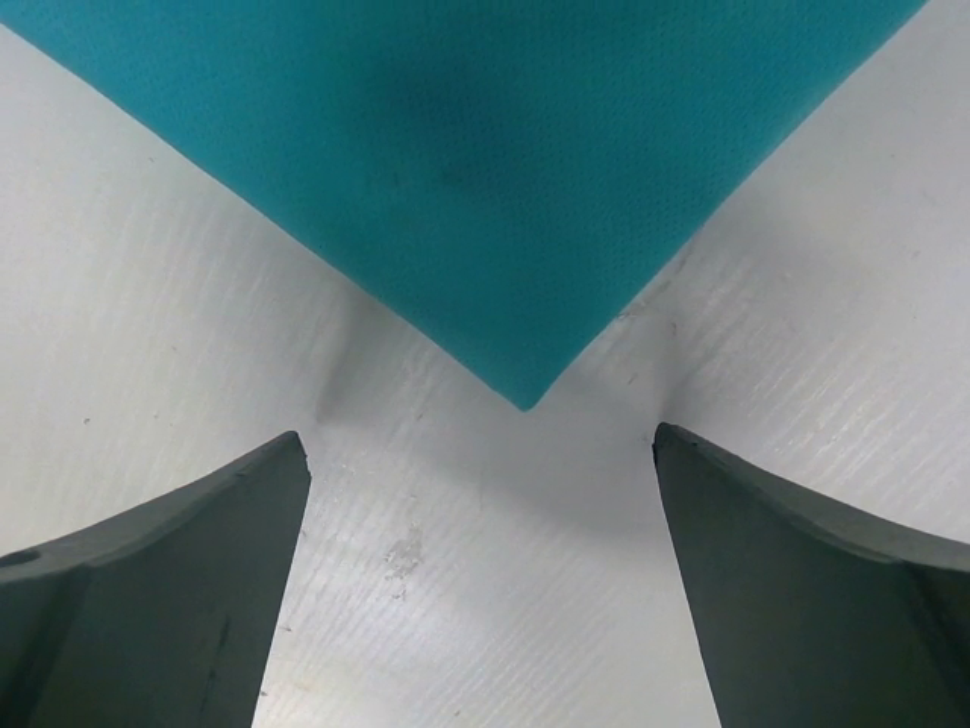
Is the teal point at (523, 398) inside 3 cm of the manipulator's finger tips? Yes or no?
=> yes
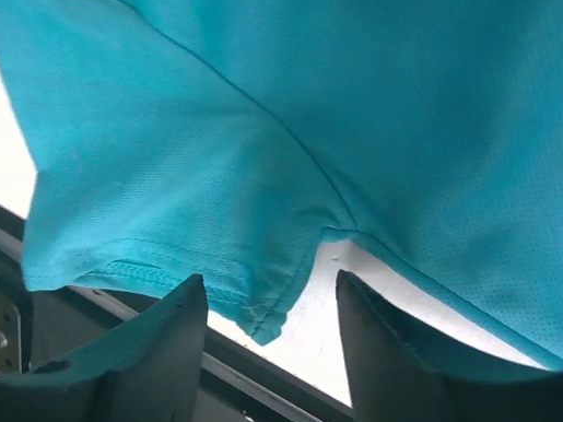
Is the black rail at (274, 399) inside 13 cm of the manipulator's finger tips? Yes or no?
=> yes
